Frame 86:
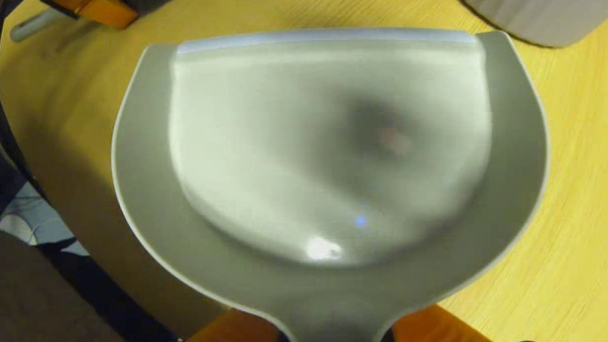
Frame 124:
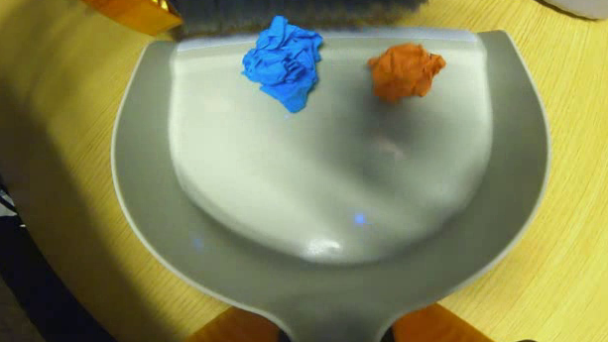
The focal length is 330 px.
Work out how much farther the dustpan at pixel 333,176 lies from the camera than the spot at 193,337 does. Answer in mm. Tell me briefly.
The dustpan at pixel 333,176 sits 64 mm further back.
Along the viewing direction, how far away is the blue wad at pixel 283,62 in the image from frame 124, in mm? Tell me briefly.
Estimated at 155 mm.
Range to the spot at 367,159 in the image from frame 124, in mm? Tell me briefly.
It's roughly 158 mm from the lens.
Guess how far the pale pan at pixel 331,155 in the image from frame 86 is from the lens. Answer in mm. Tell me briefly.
It's about 155 mm away.
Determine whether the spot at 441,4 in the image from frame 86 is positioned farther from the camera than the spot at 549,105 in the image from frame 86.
yes
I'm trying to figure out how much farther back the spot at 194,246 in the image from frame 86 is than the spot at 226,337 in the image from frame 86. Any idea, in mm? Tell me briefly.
I'd say 38 mm.
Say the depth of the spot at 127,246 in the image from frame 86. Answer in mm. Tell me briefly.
225 mm, roughly.
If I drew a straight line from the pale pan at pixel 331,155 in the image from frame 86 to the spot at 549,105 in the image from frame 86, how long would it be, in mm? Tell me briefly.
They're about 222 mm apart.
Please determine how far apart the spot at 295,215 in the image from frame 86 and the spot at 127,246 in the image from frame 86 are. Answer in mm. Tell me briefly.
About 166 mm.
